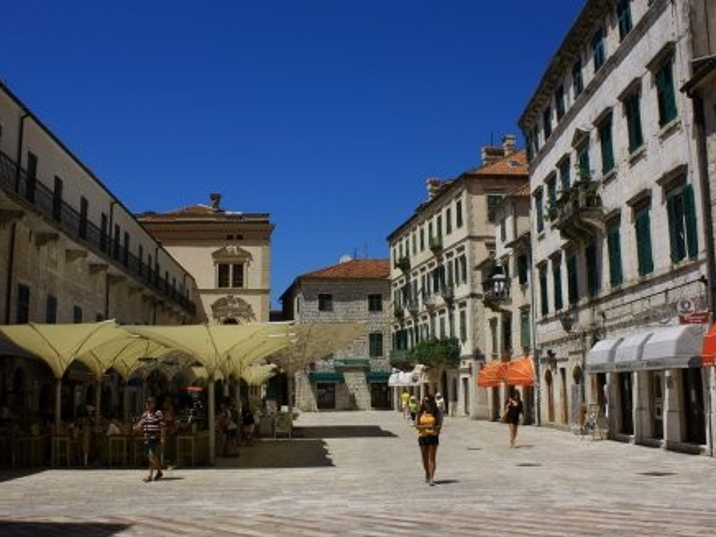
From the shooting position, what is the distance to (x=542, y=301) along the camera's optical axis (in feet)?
109

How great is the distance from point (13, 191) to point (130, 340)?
5.30m

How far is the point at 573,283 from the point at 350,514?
20.2 m

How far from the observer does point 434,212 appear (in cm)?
5358

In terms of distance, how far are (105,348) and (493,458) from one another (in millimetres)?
11003

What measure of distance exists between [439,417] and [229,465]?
6.33m

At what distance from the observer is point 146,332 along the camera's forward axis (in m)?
19.0

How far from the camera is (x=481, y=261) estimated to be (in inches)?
1787

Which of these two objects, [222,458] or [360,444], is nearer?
[222,458]

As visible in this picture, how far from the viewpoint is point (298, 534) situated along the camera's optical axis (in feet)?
30.1

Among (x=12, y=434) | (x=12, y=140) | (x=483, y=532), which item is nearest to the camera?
(x=483, y=532)

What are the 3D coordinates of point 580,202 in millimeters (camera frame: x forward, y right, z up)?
(26086, 7037, 2090)

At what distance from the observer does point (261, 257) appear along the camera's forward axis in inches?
2261

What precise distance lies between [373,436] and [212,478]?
45.8 ft

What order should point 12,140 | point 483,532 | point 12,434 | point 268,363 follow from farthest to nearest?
point 268,363
point 12,140
point 12,434
point 483,532

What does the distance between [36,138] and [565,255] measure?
18.8 m

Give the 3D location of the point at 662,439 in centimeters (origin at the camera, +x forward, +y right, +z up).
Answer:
(2225, 812, -456)

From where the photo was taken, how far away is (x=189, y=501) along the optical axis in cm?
1207

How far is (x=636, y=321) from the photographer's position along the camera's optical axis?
2318 centimetres

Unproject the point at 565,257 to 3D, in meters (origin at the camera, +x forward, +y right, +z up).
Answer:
(29.69, 7.47, 0.42)

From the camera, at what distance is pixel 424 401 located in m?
14.3

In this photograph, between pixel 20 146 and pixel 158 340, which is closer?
pixel 158 340

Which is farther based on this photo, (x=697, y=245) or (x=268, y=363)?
(x=268, y=363)
